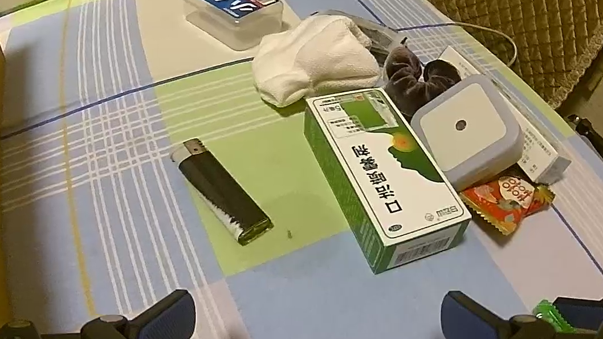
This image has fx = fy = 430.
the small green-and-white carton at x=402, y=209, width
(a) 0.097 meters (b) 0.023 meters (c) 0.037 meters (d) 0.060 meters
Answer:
(d)
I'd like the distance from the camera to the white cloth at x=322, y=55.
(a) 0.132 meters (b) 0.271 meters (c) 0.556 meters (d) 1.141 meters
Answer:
(b)
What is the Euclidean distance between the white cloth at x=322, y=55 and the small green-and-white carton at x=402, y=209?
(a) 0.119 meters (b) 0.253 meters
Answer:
(a)
